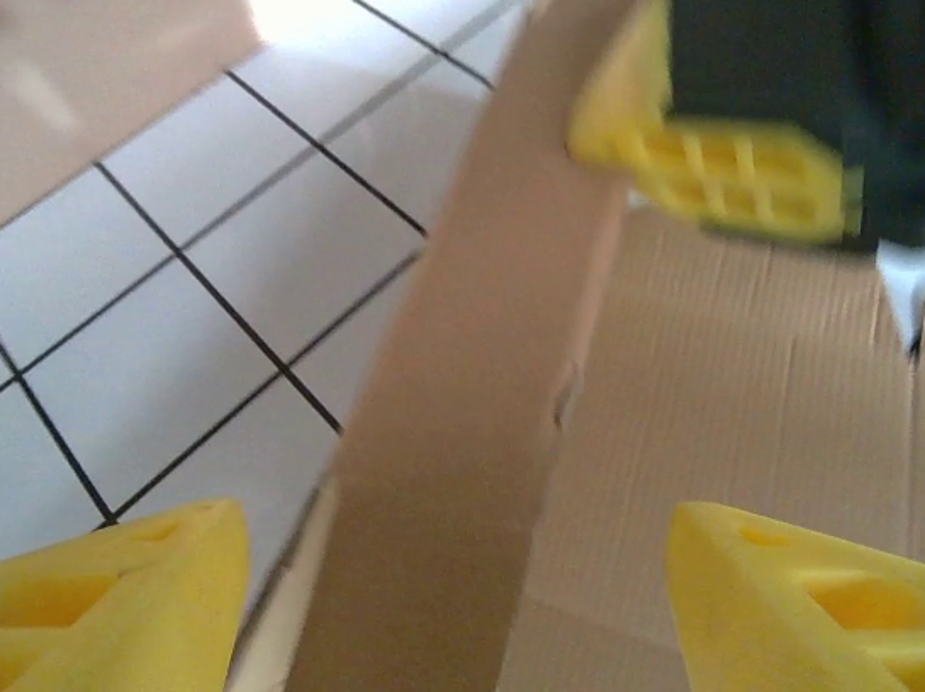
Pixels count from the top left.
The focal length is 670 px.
Operator: Along the direction of approach, how far does the box at (479,543) lie ahead of the tips (cm)?
Robot: 2.8 cm.
Operator: In the camera's picture, would you move the gripper up or down to point at the box at (479,543)?
Robot: Down.
Operator: Where does the box at (479,543) sit laterally compared with the fingertips (cm)?
Robot: Right by 0.5 cm.
